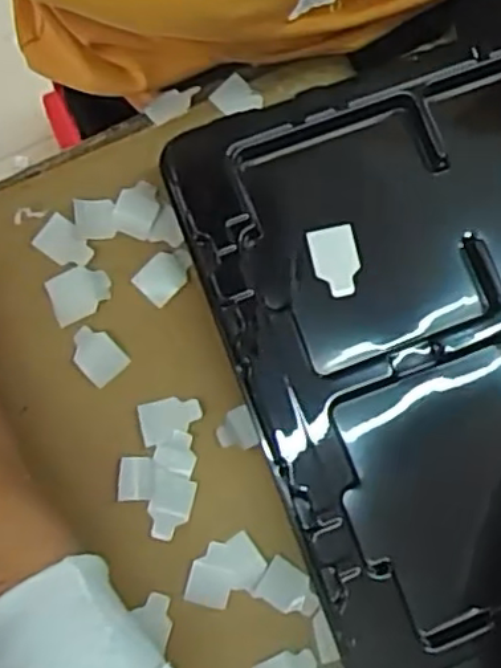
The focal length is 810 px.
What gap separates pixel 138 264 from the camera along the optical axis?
359mm

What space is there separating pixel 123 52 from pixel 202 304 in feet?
0.445

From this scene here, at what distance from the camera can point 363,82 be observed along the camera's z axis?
325 mm

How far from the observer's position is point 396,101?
321 millimetres

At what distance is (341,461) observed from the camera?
0.303 meters

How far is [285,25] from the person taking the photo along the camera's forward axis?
30.2cm

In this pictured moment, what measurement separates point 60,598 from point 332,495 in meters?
0.100

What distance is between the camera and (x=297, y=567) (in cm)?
34.0

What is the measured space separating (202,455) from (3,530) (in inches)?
3.63

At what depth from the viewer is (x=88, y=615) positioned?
26.5 cm

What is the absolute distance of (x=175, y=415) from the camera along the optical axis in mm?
347

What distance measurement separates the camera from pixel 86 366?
1.142 feet

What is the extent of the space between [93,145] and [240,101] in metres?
0.070

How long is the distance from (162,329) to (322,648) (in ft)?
0.487

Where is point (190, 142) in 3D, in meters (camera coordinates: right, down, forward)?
(-0.023, -0.076, 0.318)

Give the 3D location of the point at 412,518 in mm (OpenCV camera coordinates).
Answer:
(75, 85, 375)

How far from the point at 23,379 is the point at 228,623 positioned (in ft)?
0.433

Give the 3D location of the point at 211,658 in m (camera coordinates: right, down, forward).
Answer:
(-0.015, 0.130, 0.335)
